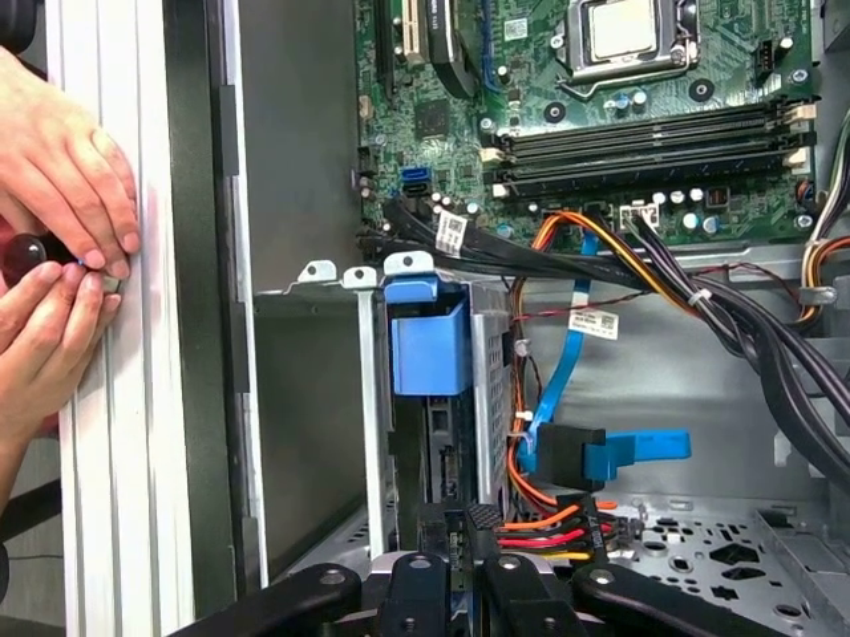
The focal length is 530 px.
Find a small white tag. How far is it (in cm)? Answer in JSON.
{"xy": [600, 324], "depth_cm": 26.0}
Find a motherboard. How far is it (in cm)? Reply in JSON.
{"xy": [509, 112], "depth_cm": 31.0}
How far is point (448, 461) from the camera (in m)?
0.185
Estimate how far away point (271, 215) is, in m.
0.220
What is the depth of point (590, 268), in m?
0.248
